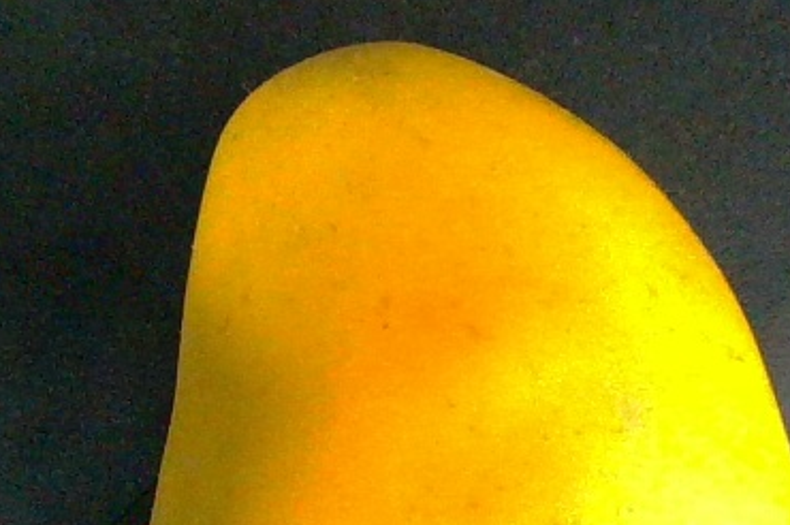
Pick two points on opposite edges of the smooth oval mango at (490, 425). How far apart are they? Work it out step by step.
Real size ≈ 5.4 cm
Edges: (171, 425), (784, 425)
Size in the image = 784 - 171 = 613 px
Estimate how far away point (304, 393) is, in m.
0.067
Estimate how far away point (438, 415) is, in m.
0.064
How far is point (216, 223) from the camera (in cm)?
8.1
